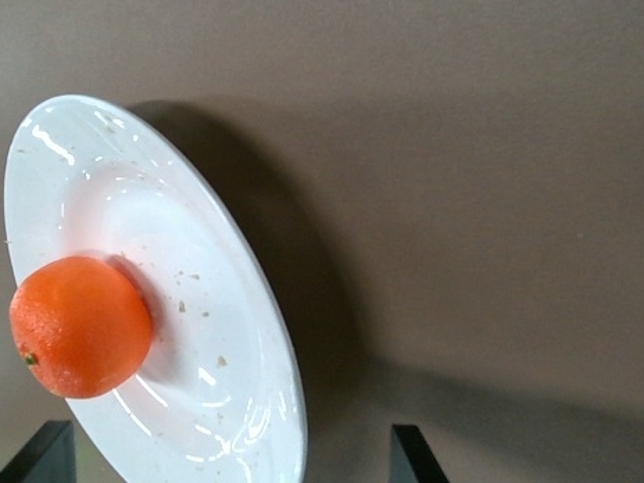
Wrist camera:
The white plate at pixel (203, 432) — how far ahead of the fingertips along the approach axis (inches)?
Roughly 5 inches.
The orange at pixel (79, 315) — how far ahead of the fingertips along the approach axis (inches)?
Roughly 4 inches.
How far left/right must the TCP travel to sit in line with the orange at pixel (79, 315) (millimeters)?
Left by 82 millimeters.
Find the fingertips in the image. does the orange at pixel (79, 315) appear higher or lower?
In the image, the orange at pixel (79, 315) appears higher than the fingertips.
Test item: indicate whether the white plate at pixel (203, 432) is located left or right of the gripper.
Left.
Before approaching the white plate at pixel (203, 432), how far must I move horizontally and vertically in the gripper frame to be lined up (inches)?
Left by 1 inch and down by 2 inches.
